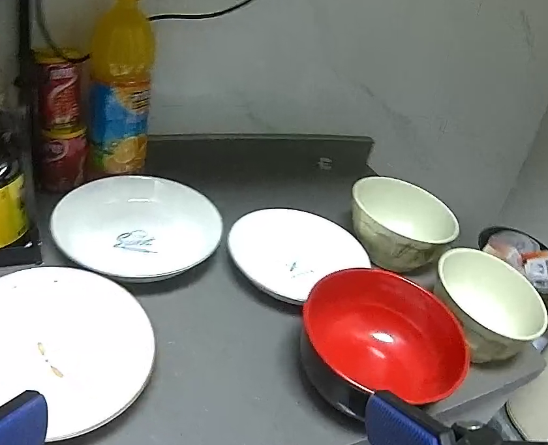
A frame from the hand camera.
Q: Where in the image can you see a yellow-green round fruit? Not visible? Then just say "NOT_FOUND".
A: NOT_FOUND
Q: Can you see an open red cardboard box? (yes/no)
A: no
Q: How far away does the spot at pixel (x=18, y=414) sit from the point where this was shot, in meters? A rough figure will do.
A: 0.10 m
